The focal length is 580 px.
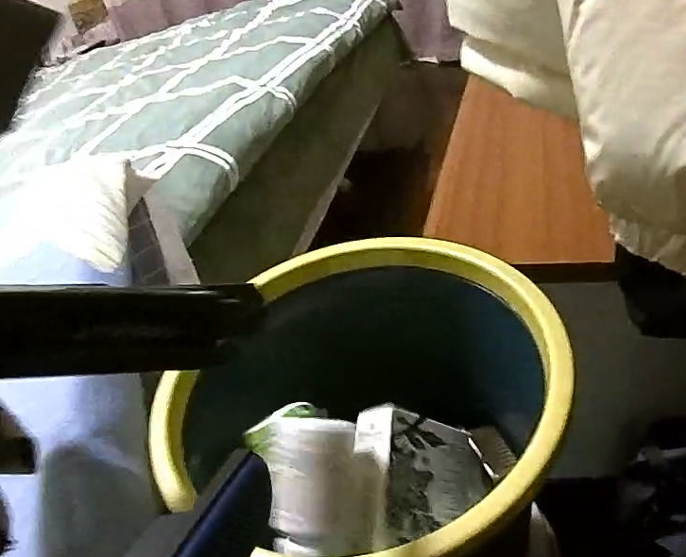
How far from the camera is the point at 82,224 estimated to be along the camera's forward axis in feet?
1.38

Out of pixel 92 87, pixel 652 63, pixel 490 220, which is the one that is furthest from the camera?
pixel 92 87

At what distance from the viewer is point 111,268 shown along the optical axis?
39.0 cm

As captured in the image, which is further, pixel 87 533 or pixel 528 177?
pixel 528 177

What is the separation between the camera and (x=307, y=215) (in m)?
1.37

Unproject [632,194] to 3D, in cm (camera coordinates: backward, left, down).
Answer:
(-17.1, -9.3, -2.9)

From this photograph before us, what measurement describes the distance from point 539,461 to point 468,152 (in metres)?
0.57

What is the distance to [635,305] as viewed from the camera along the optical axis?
33.4cm

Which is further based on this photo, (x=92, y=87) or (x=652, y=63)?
(x=92, y=87)

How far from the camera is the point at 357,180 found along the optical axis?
2158 mm

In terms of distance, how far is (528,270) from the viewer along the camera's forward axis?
1.781 ft

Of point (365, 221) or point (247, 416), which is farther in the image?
point (365, 221)

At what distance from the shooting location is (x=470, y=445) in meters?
0.37

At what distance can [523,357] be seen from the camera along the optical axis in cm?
33.4

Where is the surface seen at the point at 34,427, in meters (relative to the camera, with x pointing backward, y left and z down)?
(-0.268, 0.167, 0.073)

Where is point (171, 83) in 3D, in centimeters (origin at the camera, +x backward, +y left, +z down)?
(-143.4, 47.3, -50.4)

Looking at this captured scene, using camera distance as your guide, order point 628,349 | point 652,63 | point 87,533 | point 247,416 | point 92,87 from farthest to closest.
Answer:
point 92,87
point 628,349
point 247,416
point 87,533
point 652,63

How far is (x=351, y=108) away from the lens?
1.62 meters

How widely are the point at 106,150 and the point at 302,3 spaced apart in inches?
40.16

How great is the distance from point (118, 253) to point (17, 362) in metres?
0.29

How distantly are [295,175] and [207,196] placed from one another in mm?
380

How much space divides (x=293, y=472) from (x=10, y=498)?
0.16m

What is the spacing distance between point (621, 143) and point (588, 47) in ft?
0.11
